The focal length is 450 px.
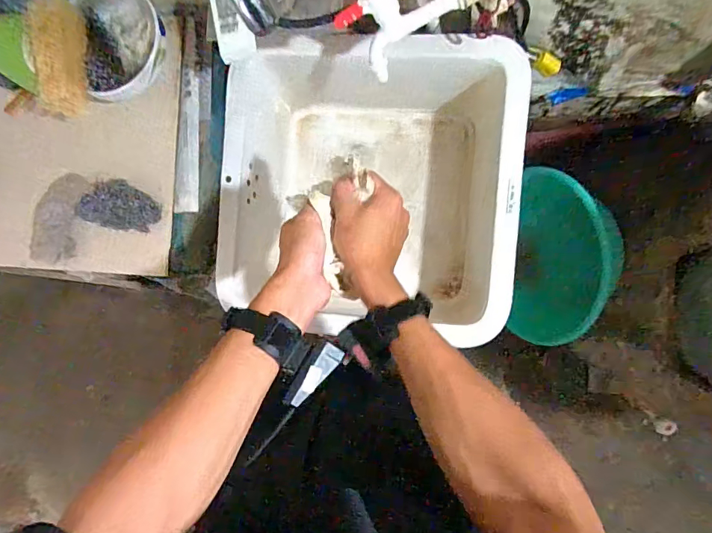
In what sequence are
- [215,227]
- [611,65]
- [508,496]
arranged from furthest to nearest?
1. [611,65]
2. [215,227]
3. [508,496]

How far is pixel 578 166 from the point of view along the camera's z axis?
3.699 feet

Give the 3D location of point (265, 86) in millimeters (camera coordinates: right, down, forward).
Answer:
(-150, -297, 760)

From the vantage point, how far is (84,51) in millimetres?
619

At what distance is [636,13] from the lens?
67.9 centimetres

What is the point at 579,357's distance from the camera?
100.1 centimetres

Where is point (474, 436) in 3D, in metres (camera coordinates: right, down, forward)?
(0.091, 0.132, 0.344)

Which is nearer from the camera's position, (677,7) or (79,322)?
(677,7)

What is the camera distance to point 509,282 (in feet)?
2.126

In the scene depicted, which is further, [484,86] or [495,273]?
[484,86]

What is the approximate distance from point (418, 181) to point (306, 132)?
0.236 m

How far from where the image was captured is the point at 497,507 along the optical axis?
0.313m

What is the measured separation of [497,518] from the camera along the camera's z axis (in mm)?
310

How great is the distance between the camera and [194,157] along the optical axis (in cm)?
68.6

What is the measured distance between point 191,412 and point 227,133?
49.3 centimetres

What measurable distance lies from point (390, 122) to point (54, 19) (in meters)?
0.524

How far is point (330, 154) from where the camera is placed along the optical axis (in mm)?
869

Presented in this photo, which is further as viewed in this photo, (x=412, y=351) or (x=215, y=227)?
(x=215, y=227)

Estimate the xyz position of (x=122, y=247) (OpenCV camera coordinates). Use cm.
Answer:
(-35.2, -2.8, 67.8)

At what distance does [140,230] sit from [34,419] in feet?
4.592

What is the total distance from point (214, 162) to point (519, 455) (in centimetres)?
59.6

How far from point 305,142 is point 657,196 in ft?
2.682

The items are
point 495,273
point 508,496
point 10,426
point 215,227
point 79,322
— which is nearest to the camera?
point 508,496
